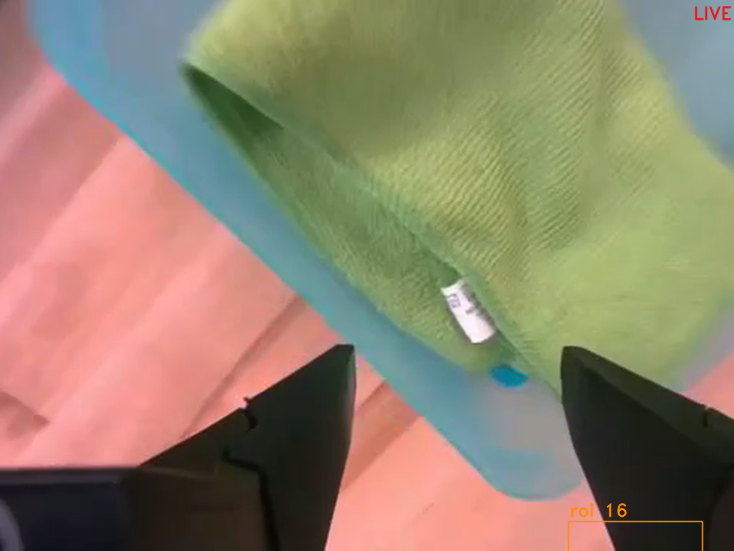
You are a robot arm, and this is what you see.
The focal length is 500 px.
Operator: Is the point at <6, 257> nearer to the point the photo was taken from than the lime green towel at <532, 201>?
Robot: No
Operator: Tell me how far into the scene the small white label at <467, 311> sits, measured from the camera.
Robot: 0.144 m
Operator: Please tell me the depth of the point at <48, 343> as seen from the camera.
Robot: 0.194 m
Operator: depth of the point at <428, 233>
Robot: 0.133 m
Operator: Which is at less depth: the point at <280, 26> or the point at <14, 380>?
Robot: The point at <280, 26>
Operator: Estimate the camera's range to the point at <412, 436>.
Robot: 0.206 m
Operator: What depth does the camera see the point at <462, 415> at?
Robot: 0.205 m
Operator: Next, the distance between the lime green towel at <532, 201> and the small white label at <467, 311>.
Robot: 0.038 m
